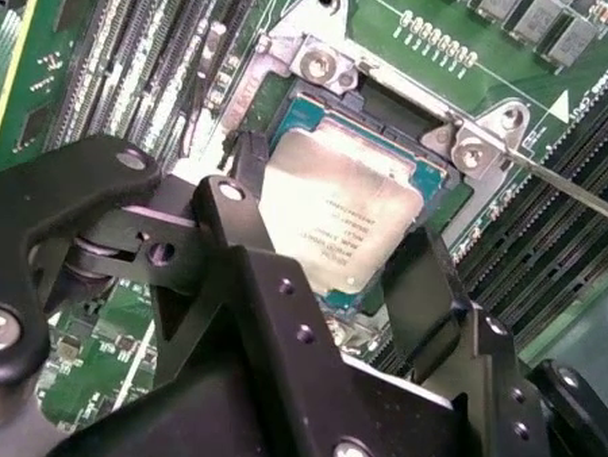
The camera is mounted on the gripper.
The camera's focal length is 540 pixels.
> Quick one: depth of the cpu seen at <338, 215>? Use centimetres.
15
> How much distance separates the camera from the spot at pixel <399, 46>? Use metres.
0.13
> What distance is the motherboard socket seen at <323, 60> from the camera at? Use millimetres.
131
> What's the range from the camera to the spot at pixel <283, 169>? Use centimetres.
14
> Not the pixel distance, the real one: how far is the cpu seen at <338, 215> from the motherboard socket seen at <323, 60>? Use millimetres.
41
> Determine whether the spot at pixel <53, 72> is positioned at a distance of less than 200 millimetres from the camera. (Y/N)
Y
